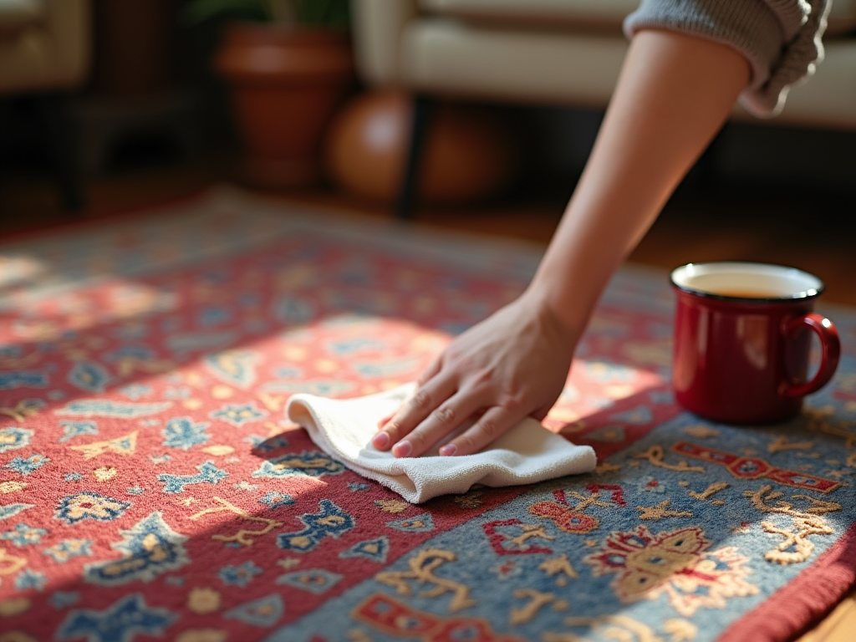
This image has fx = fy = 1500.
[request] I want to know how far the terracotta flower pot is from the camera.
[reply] 201.5 cm.
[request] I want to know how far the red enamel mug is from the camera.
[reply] 98.7 cm.
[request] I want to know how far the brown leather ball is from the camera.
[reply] 183.4 cm.
